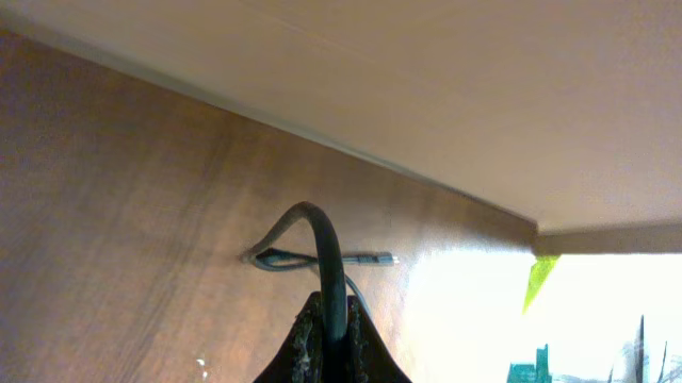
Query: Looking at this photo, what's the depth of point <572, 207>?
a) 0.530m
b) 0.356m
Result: b
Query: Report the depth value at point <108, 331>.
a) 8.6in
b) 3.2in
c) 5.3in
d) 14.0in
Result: d
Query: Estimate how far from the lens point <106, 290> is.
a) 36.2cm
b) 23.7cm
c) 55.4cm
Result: a
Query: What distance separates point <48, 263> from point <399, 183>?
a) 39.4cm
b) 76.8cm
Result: a
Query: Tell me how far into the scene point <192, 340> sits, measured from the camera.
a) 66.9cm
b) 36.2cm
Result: b
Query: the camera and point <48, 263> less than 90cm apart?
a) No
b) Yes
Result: b
